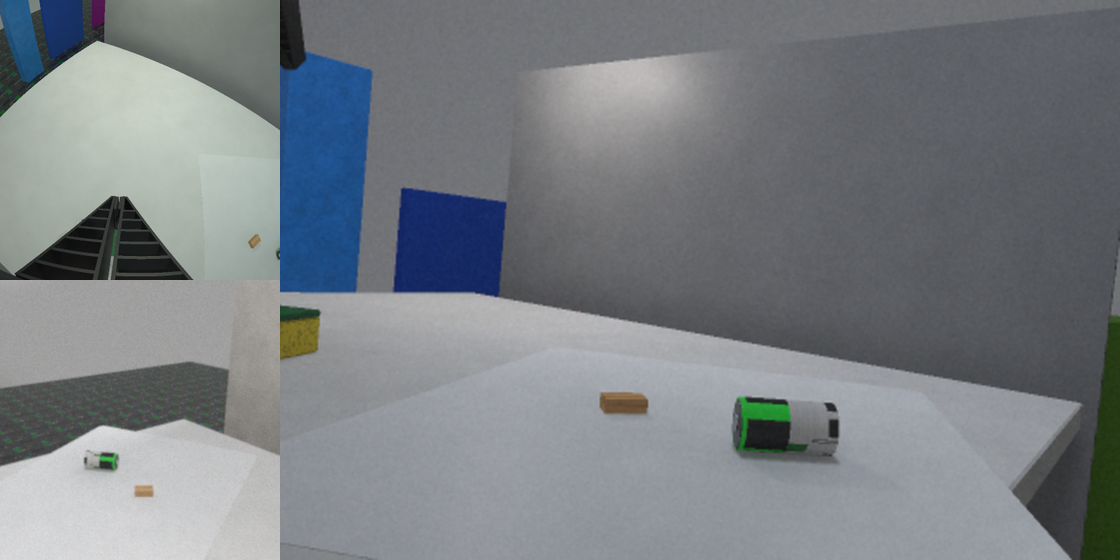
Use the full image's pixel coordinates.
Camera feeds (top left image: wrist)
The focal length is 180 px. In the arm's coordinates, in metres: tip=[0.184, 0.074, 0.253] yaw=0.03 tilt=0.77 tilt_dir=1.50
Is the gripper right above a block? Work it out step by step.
Block: pixel (254, 241)
Going straight down, the gripper lands at: (117, 225)
Gap right in the image ≈ 0.325 m
Gap up in the image ≈ -0.063 m
Image right, in the arm's axes = (cos(yaw), sin(yaw)) = (cos(0.03), sin(0.03)) = (1.000, 0.030)
Image up, in the arm's axes = (-sin(yaw), cos(yaw)) = (-0.030, 1.000)
Move = gap right × image right + gap up × image up = 0.325 × (1.000, 0.030) + (-0.063) × (-0.030, 1.000) = (0.327, -0.053) m
Goal = tip + move = (0.184, 0.074) + (0.327, -0.053) = (0.511, 0.021) m
Distance to move = √(0.327² + (-0.053)²) = 0.331 m
Lined up (within 0.02 m)? 0.331 ≥ 0.02, so no
